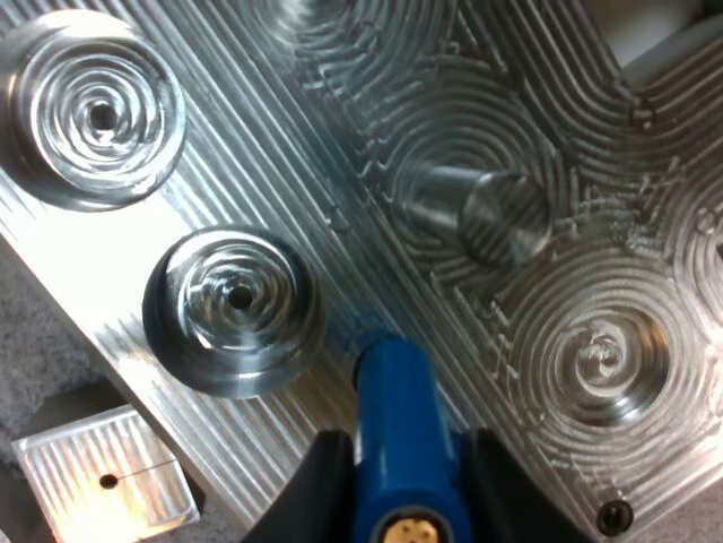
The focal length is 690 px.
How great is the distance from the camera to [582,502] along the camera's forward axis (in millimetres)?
180

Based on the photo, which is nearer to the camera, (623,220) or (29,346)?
(623,220)

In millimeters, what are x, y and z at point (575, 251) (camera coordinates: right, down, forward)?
(49, -7, 165)

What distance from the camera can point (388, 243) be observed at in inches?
6.24

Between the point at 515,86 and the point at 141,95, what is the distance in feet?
0.267

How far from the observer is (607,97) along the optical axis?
0.519 feet

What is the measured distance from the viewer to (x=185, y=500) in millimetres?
195

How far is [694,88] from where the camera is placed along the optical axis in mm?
162

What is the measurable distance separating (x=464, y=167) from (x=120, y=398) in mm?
115

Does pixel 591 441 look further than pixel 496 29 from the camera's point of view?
Yes

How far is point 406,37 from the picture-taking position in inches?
5.89

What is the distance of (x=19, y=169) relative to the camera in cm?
14.6

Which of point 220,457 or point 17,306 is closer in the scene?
point 220,457

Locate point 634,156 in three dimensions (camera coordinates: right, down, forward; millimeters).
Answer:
(62, -29, 162)

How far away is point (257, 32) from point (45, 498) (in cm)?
13.6

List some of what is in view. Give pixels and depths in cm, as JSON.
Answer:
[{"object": "blue cylinder", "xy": [404, 446], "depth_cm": 10.0}, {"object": "steel post", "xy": [493, 214], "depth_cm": 11.6}, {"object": "empty pocket", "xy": [234, 312], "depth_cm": 16.2}]

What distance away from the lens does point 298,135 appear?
151 mm

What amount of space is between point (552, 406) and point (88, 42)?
5.30 inches
